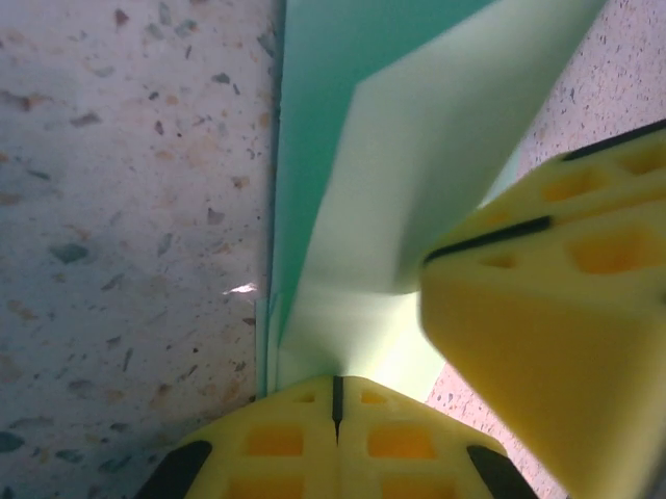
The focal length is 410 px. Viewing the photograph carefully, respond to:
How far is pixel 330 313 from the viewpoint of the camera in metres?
0.085

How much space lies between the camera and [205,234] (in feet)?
0.219

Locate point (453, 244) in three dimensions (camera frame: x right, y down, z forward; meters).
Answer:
(0.021, -0.001, 0.069)

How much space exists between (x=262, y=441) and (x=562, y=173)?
0.074 meters

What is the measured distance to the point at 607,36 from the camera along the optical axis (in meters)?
0.166

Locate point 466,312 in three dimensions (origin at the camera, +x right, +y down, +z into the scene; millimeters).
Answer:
(20, 10, 62)

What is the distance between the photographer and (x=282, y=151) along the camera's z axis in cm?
7.2

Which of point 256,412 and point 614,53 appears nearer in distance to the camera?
point 256,412

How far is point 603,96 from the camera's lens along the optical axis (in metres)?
0.178

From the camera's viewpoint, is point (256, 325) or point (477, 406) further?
point (477, 406)

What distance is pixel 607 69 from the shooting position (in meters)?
0.174

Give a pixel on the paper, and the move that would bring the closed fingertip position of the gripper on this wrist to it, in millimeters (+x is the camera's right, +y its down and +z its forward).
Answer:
[416,156], offset (16, -54, -7)

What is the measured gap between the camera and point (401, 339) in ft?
0.335

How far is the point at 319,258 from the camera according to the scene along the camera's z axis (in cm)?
8.0

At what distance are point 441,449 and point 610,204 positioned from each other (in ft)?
0.148

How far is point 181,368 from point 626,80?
235mm

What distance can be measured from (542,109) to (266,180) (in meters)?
0.115

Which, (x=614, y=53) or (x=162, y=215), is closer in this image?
(x=162, y=215)
